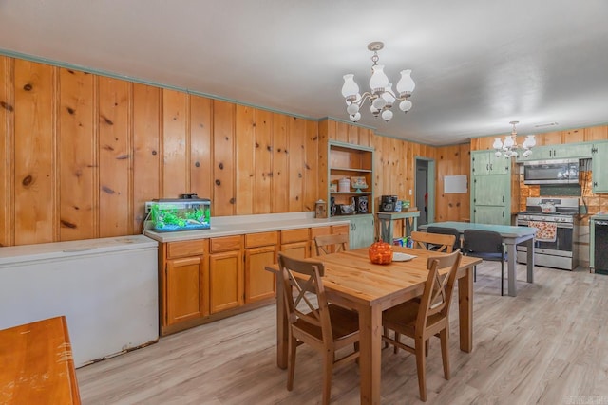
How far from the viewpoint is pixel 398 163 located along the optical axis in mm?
6324

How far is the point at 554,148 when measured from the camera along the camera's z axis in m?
5.24

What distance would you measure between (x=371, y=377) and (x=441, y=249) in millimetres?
1609

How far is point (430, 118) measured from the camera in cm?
457

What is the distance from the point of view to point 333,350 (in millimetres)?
1786

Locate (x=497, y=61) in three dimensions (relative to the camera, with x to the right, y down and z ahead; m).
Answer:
(1.63, -1.20, 2.63)

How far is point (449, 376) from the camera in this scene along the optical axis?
7.01 ft

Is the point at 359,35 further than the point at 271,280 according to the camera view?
No

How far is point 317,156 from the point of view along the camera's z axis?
15.1 ft

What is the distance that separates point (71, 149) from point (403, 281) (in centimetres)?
295

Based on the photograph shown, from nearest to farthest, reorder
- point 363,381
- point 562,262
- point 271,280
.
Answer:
point 363,381, point 271,280, point 562,262

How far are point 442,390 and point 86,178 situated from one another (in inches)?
130

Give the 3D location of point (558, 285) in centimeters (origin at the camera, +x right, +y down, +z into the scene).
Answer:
(338, 110, 414)

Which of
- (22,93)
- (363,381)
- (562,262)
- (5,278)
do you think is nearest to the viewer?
(363,381)

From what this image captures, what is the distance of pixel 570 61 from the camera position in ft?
8.58

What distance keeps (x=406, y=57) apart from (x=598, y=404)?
264cm

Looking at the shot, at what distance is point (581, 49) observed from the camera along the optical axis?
2.42m

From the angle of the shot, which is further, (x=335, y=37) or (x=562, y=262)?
(x=562, y=262)

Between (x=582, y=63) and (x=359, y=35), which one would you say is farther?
(x=582, y=63)

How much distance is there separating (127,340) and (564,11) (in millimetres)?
3830

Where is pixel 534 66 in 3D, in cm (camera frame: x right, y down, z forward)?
(203, -120, 274)

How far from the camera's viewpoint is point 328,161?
4.49 m

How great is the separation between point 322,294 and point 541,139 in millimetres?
5727
